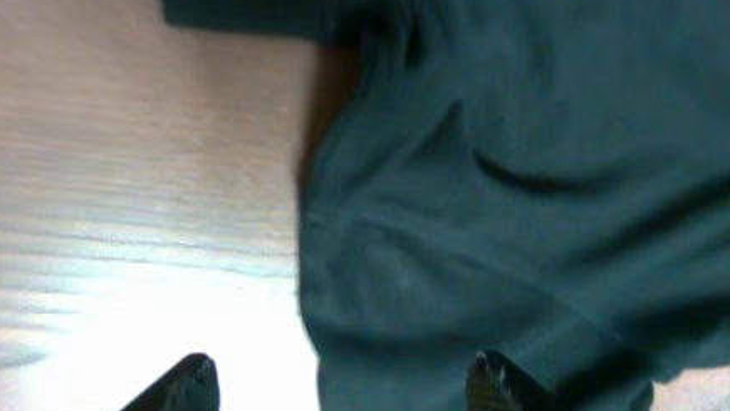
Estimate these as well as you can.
What's the length of the vector from point (341, 395) to point (252, 314) (metres)?

0.053 metres.

Depth to point (714, 267), please. Measure in metres.

0.279 metres.

Point (341, 395) is how far from the camera (metres)?

0.236 metres.

Point (423, 2): more than 0.094 metres from the lens or not?

Yep.

Give the 3D distance separating point (262, 234) and point (128, 130). Measure in metres.

0.065 metres.

I want to know how far point (408, 143) is from the camera. Measure in metres.

0.231 metres.

Tell me how far into the scene point (252, 314) sits, measured from the camera. Measure in metres.

0.223 metres.

Less than 0.1 metres from the camera: is that where point (128, 130) is?

Nope.

